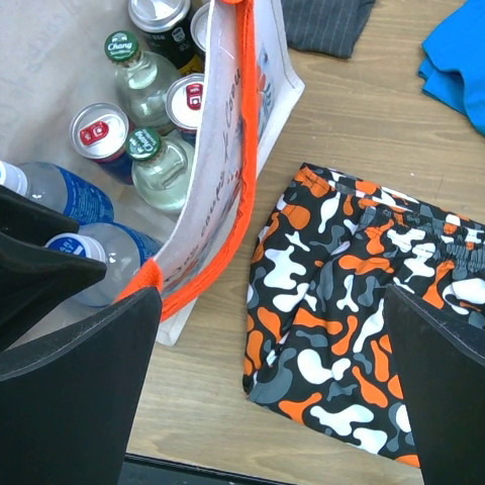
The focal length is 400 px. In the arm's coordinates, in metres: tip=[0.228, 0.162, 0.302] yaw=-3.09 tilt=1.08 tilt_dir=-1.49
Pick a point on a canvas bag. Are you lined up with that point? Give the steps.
Canvas bag: at (34, 50)
Going straight down, the gripper lands at: (294, 318)
Error right in the image: about -0.189 m
Error up in the image: about 0.197 m
Image right, in the arm's axes = (cos(yaw), sin(yaw)) = (cos(-3.09), sin(-3.09)) = (-0.999, -0.052)
Image up, in the arm's axes = (-sin(yaw), cos(yaw)) = (0.052, -0.999)
Move = error right * image right + error up * image up = -0.189 * (-0.999, -0.052) + 0.197 * (0.052, -0.999) = (0.199, -0.187) m
Goal = tip + move = (0.228, 0.162) + (0.199, -0.187) = (0.427, -0.025) m
Length of the move = sqrt(0.199^2 + (-0.187)^2) = 0.273 m
Lined up (within 0.02 m)? 0.273 >= 0.02, so no
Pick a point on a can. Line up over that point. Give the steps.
Can: at (99, 128)
Going straight down, the gripper lands at: (294, 318)
Error right in the image: about -0.159 m
Error up in the image: about 0.155 m
Image right, in the arm's axes = (cos(yaw), sin(yaw)) = (cos(-3.09), sin(-3.09)) = (-0.999, -0.052)
Image up, in the arm's axes = (-sin(yaw), cos(yaw)) = (0.052, -0.999)
Move = error right * image right + error up * image up = -0.159 * (-0.999, -0.052) + 0.155 * (0.052, -0.999) = (0.167, -0.147) m
Goal = tip + move = (0.228, 0.162) + (0.167, -0.147) = (0.395, 0.015) m
Length of the move = sqrt(0.167^2 + (-0.147)^2) = 0.222 m
Already lined up (within 0.02 m)? 0.222 >= 0.02, so no
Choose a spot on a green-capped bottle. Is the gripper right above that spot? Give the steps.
Green-capped bottle: at (147, 76)
Going straight down, the gripper lands at: (294, 318)
Error right in the image: about -0.118 m
Error up in the image: about 0.199 m
Image right, in the arm's axes = (cos(yaw), sin(yaw)) = (cos(-3.09), sin(-3.09)) = (-0.999, -0.052)
Image up, in the arm's axes = (-sin(yaw), cos(yaw)) = (0.052, -0.999)
Move = error right * image right + error up * image up = -0.118 * (-0.999, -0.052) + 0.199 * (0.052, -0.999) = (0.128, -0.193) m
Goal = tip + move = (0.228, 0.162) + (0.128, -0.193) = (0.356, -0.031) m
Length of the move = sqrt(0.128^2 + (-0.193)^2) = 0.232 m
Lined up (within 0.02 m)? 0.232 >= 0.02, so no
